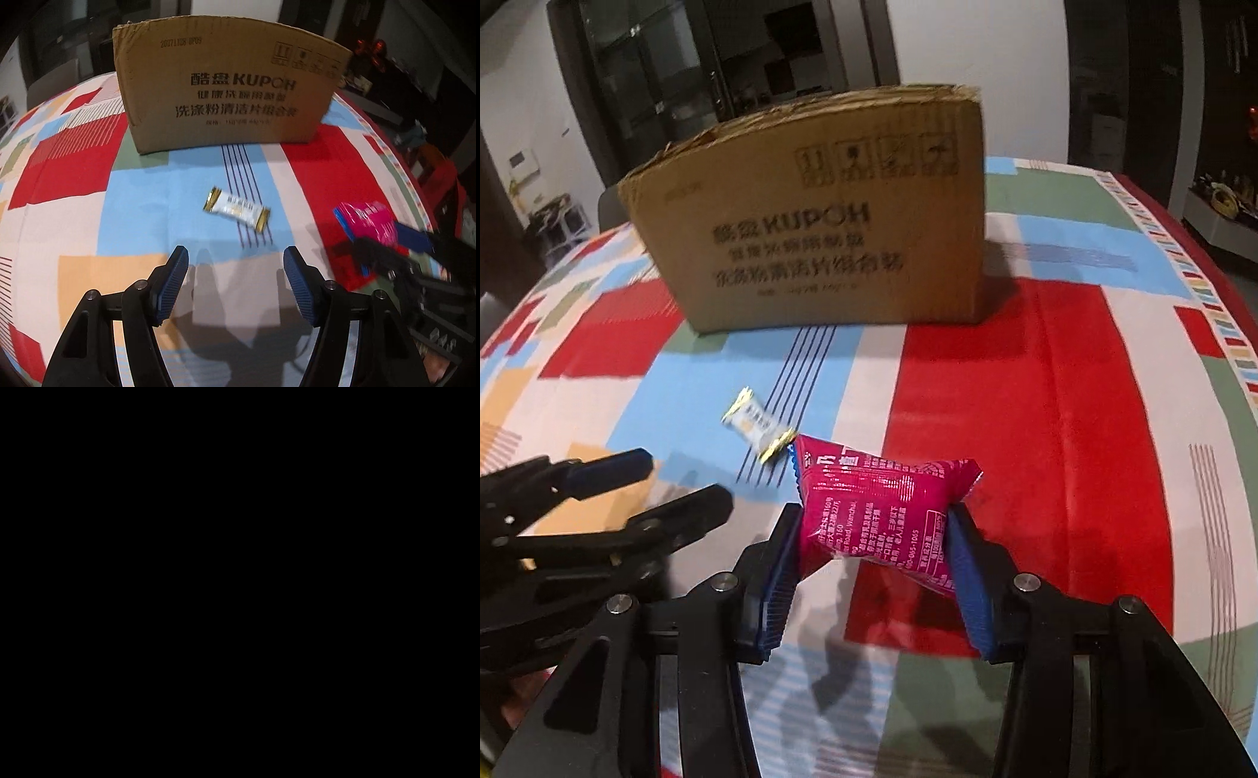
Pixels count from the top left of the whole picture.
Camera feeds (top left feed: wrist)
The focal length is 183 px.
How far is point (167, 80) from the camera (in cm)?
12.5
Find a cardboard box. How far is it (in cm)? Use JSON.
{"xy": [229, 86], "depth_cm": 14.6}
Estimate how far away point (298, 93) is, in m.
0.16
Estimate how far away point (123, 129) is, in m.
0.22
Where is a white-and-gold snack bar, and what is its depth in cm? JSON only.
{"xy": [237, 210], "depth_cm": 16.1}
